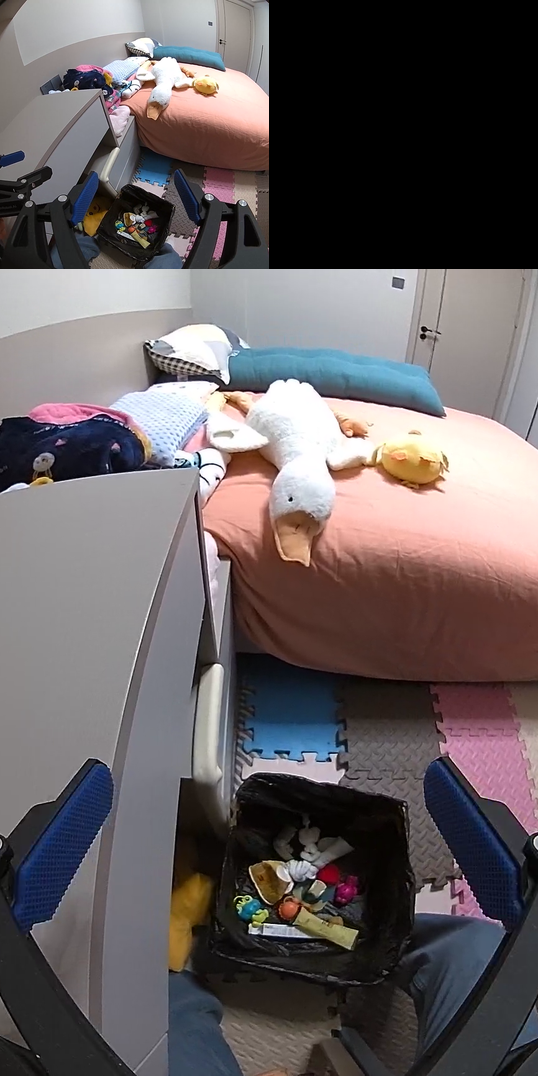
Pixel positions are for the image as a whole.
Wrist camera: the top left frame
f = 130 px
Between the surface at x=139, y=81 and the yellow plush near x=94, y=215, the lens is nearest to the yellow plush near x=94, y=215.
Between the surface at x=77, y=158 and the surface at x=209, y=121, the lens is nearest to the surface at x=77, y=158.
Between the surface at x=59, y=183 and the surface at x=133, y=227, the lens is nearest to the surface at x=59, y=183.
